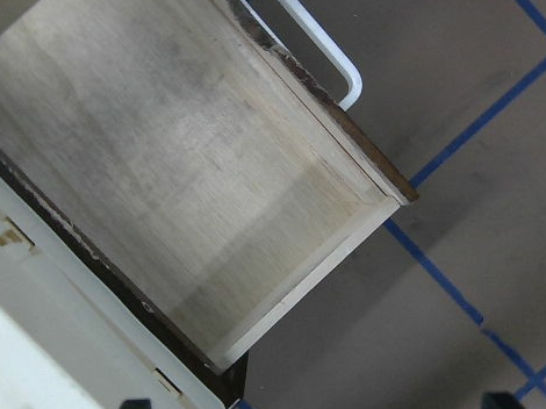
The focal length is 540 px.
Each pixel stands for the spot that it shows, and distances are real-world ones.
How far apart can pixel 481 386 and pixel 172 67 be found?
43.7cm

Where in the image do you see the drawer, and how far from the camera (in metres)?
[167,163], 0.417 metres

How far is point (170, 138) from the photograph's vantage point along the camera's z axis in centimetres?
41.6

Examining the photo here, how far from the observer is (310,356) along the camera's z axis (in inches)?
21.78

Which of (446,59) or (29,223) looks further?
(446,59)

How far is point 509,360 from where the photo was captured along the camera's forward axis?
1.804 feet

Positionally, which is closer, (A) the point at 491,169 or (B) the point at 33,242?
(B) the point at 33,242

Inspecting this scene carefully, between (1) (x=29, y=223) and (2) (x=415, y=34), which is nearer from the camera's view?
(1) (x=29, y=223)

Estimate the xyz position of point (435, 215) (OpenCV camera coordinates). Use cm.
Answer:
(16.2, 1.1, 53.7)

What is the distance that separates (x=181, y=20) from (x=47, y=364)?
0.273 meters

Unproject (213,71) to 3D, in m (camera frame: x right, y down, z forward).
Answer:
(-0.046, -0.103, 0.416)

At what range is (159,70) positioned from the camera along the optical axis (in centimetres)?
41.4

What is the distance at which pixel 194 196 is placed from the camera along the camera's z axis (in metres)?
0.419

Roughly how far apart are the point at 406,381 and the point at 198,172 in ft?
1.038

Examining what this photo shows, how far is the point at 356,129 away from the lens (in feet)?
1.176

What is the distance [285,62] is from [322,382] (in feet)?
1.137

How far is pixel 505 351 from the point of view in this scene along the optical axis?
549 mm

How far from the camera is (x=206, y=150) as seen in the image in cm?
41.8
